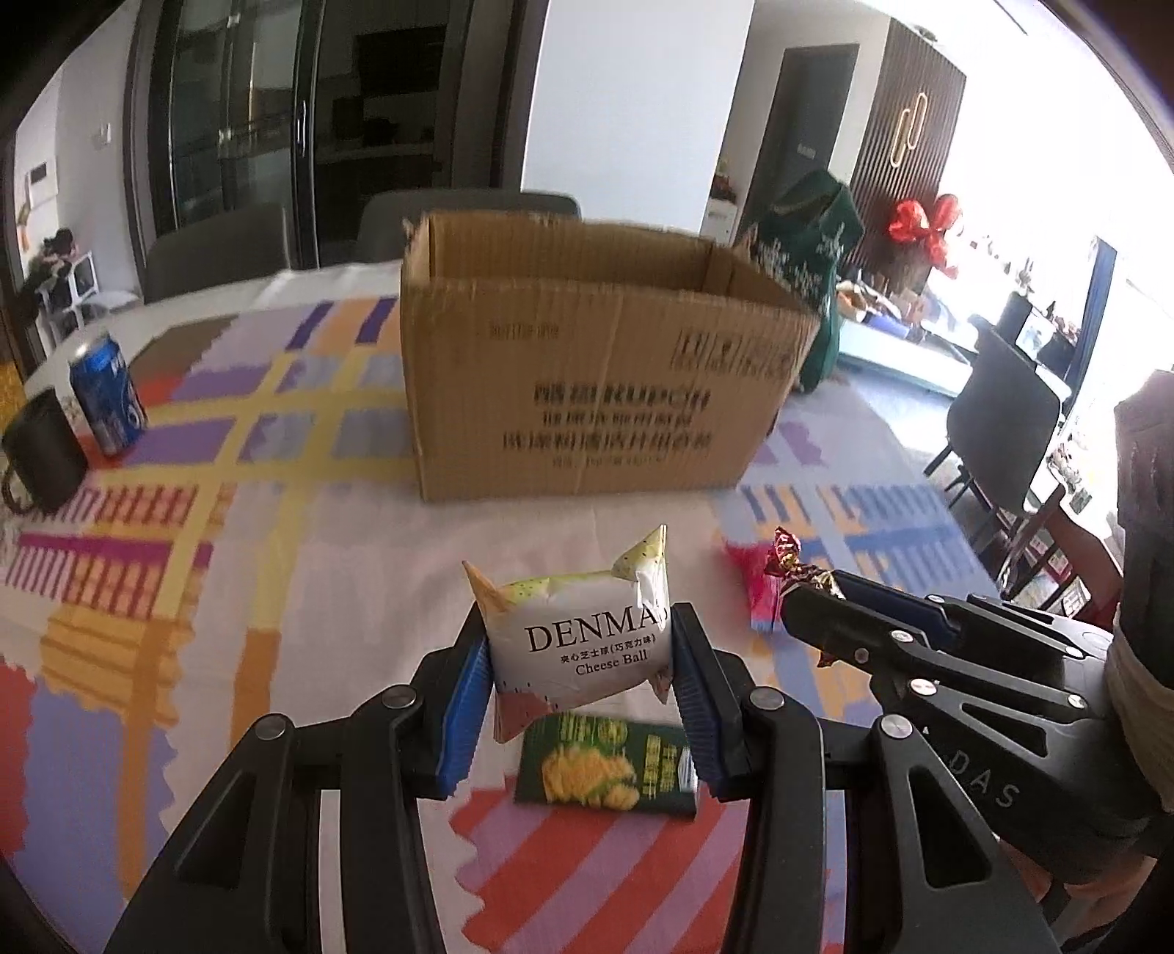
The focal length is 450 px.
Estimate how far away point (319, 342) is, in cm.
40.8
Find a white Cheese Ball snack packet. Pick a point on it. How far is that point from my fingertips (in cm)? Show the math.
Where the fingertips would meet: at (580, 616), depth: about 13.1 cm
White Cheese Ball snack packet: at (580, 639), depth: about 10.1 cm
Forward = object depth - fingertip depth = 10.1 - 13.1 = -3.0 cm
Right of the fingertips: about 0.0 cm
Down from the fingertips: about -0.2 cm
Total distance = sqrt(forward^2 + right^2 + down^2) = sqrt((-3.0)^2 + 0.0^2 + (-0.2)^2) = 3.0 cm
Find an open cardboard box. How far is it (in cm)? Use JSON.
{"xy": [593, 366], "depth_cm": 22.3}
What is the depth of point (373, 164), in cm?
226.5
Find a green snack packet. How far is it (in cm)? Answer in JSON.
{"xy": [605, 766], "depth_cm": 18.1}
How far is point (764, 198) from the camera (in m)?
2.725
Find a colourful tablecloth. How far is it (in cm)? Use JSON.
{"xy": [243, 557], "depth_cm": 22.8}
